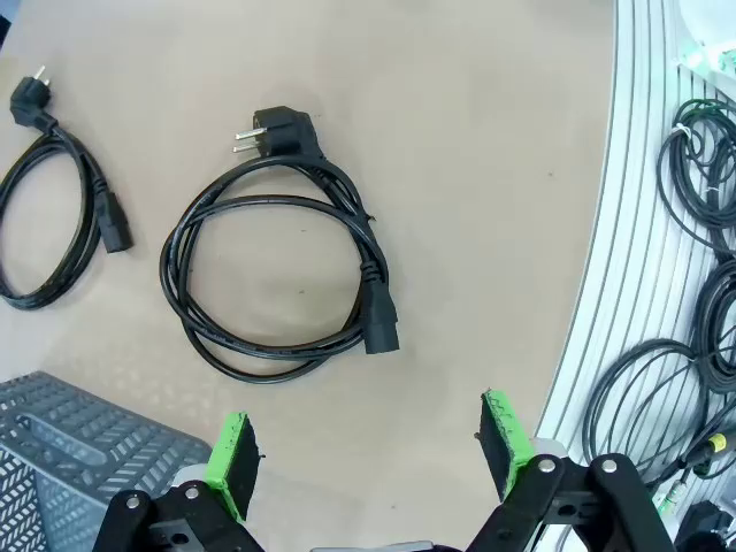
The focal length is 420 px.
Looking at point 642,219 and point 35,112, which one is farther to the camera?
point 642,219

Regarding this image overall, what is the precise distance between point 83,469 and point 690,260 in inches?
27.08

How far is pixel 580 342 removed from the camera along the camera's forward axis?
45.3cm

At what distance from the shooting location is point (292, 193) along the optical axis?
28.5 centimetres

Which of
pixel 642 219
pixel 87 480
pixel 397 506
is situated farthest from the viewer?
pixel 642 219

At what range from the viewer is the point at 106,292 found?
0.947ft

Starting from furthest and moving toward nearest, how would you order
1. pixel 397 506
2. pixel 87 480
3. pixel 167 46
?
pixel 397 506, pixel 167 46, pixel 87 480

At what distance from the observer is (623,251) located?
0.44 m

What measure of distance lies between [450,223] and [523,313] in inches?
3.48

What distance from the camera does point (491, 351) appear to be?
30.2 centimetres

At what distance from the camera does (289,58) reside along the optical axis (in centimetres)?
27.4

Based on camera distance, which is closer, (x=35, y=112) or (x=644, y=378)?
(x=35, y=112)

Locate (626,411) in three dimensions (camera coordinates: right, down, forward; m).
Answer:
(0.348, 0.174, 0.466)

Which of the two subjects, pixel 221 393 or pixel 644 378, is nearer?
pixel 221 393

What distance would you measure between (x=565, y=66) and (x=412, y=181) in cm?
16.5

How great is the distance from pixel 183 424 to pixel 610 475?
31.0 centimetres

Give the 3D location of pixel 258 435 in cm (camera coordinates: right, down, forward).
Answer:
(-8.5, 12.0, 30.3)

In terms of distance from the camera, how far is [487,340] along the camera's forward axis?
30.1cm

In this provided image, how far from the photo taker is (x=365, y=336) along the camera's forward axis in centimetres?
26.3

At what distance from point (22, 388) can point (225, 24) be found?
13.26 inches

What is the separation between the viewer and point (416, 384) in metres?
0.30

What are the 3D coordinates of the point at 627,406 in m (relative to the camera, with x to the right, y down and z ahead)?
(0.349, 0.168, 0.465)

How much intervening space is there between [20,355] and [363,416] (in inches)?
12.95
